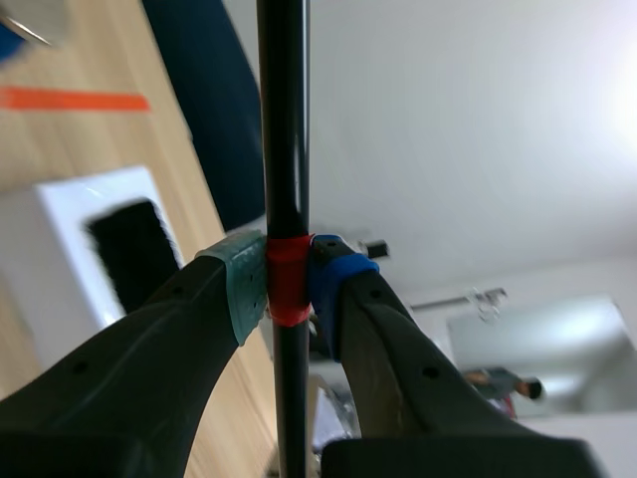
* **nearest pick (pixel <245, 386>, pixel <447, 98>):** pixel <245, 386>
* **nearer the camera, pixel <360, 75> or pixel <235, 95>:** pixel <235, 95>
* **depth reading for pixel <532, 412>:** 2.44 metres
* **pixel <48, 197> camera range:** 0.27 metres
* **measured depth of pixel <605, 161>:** 1.63 metres
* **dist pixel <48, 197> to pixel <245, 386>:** 0.41 metres
